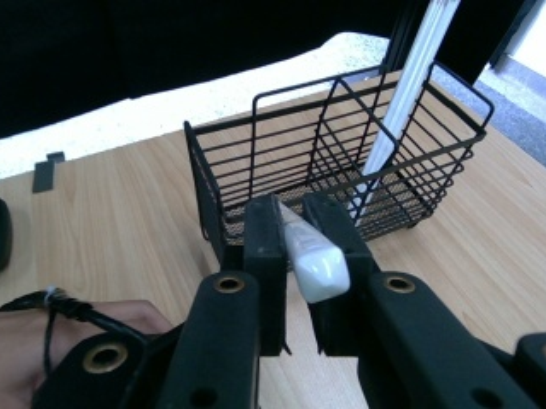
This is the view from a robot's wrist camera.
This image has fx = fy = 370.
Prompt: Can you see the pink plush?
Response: No.

Prompt: Does the spot at pixel (157, 51) appear deeper in the image than the spot at pixel (408, 183)?
Response: Yes.

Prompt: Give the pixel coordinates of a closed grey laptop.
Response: No closed grey laptop in this image.

Prompt: Are the camera and the spot at pixel (267, 17) separated by more than 300 cm?
Response: No.

